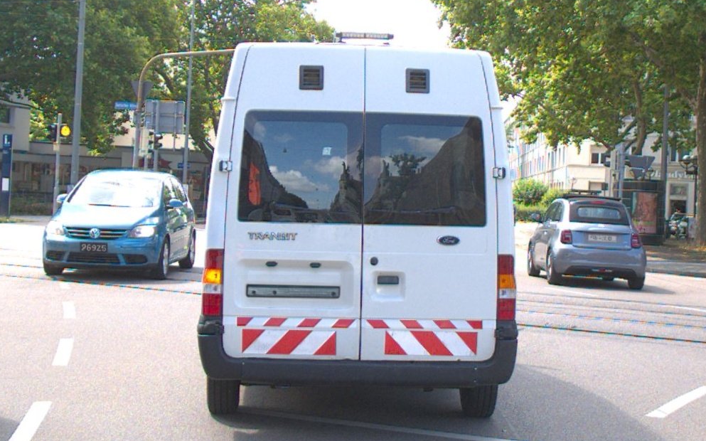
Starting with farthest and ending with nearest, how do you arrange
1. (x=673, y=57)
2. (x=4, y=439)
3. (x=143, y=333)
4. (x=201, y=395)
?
1. (x=673, y=57)
2. (x=143, y=333)
3. (x=201, y=395)
4. (x=4, y=439)

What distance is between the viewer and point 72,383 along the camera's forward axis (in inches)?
340

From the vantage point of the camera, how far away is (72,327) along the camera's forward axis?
1158 centimetres

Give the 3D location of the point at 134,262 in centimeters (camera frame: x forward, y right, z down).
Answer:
(1663, -313, 58)

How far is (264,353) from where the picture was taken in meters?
6.73

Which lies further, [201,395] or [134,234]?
[134,234]

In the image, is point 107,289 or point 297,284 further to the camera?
point 107,289

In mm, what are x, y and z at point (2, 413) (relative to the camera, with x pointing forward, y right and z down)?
(7460, -2237, 1175)

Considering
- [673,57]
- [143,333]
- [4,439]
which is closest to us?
[4,439]

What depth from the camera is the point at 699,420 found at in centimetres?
775

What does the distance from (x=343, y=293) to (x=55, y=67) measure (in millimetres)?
46470

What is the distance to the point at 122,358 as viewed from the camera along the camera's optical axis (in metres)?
9.76

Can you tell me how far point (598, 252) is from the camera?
19.4m

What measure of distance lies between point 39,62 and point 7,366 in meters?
43.4

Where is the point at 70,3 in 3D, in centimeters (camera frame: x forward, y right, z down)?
(5652, -1386, -1017)

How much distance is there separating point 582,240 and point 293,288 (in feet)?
43.9

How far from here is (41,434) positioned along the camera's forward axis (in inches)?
274

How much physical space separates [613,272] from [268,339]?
538 inches

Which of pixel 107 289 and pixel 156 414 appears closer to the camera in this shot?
pixel 156 414

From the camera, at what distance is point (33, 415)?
742 centimetres

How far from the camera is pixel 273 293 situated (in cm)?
674

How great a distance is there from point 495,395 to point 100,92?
46448 millimetres

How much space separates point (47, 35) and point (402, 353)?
45638 mm
